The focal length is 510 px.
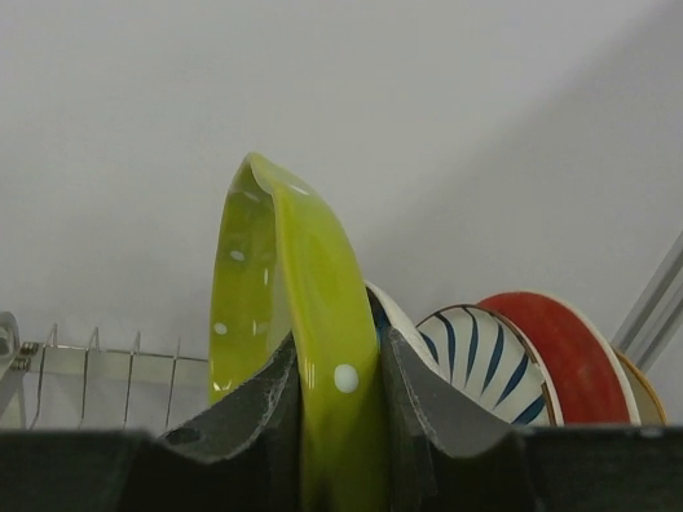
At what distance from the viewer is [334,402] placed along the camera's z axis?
0.10 meters

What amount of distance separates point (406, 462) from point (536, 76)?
32.7 cm

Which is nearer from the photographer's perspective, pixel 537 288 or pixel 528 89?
pixel 528 89

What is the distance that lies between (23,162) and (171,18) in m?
0.13

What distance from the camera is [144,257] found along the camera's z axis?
0.37m

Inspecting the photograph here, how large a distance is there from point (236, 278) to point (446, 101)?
7.81 inches

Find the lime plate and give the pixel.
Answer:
[281,254]

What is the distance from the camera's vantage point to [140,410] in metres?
0.42

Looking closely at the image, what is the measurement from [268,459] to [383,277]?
1.094ft

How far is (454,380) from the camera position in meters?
0.33

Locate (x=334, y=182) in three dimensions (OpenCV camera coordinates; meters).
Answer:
(-0.005, -0.051, 0.359)

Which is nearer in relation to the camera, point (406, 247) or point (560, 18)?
point (560, 18)

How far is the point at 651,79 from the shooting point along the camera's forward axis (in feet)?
1.16

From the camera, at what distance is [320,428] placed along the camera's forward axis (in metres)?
0.10

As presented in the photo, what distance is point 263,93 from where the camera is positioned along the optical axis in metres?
0.33

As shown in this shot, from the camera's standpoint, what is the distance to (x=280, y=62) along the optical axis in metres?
0.32

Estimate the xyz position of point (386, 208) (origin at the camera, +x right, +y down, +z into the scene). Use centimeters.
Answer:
(3.3, -3.5, 37.4)

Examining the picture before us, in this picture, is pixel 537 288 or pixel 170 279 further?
pixel 537 288
